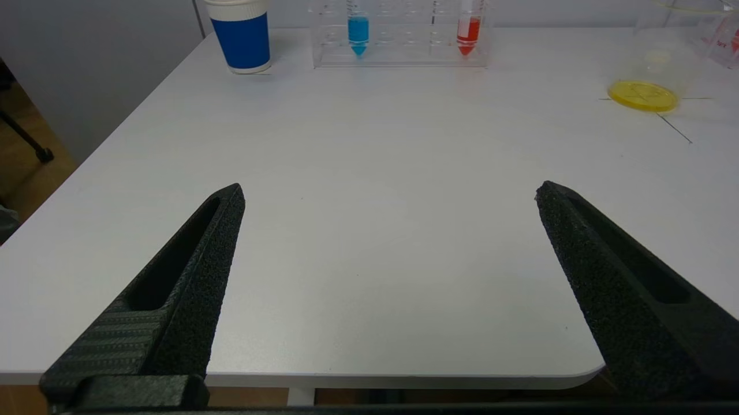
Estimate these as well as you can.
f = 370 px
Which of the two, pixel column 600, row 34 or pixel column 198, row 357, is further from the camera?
Comparing pixel column 600, row 34 with pixel column 198, row 357, the object at greater depth is pixel column 600, row 34.

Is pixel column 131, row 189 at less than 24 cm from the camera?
nope

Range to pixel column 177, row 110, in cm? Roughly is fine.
The distance from the camera to pixel column 177, row 110 is 44 cm.

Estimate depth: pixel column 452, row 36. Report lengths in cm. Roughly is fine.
Along the camera's viewing axis, pixel column 452, row 36 is 52 cm out.

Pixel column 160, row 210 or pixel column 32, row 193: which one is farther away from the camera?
Between pixel column 160, row 210 and pixel column 32, row 193, the more distant from the lens is pixel column 32, row 193.

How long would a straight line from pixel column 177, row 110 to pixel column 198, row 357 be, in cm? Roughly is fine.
Taking depth into account, pixel column 177, row 110 and pixel column 198, row 357 are 42 cm apart.

